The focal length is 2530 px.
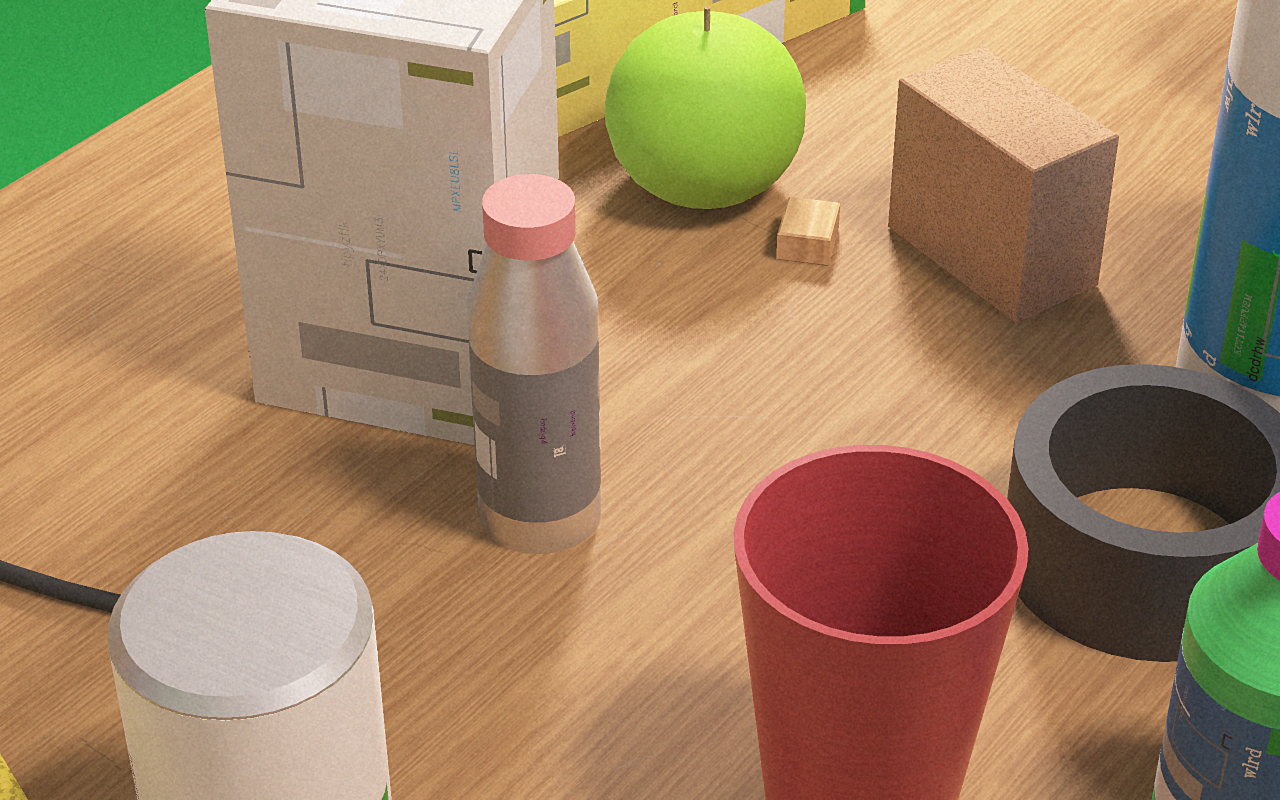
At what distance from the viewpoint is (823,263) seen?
1015 mm

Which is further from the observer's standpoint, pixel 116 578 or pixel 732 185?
pixel 732 185

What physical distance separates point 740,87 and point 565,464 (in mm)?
209

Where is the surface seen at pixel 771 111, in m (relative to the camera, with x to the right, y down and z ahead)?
(0.052, -0.115, 1.003)

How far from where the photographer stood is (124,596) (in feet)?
2.339

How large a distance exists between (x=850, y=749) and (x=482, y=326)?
0.643 ft

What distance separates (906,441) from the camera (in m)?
0.932

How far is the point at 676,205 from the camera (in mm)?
1048

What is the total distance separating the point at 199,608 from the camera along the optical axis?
707 mm

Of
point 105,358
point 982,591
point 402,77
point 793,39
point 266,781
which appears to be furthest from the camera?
point 793,39

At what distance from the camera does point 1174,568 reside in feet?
2.679

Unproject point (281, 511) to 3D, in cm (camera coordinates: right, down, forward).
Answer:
(-12.8, 4.0, 90.3)

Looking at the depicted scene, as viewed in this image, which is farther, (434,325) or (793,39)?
(793,39)

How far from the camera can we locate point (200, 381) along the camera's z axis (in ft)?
3.148

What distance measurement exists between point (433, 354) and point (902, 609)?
0.702 feet

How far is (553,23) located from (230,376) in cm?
19.2

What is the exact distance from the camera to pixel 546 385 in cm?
83.7
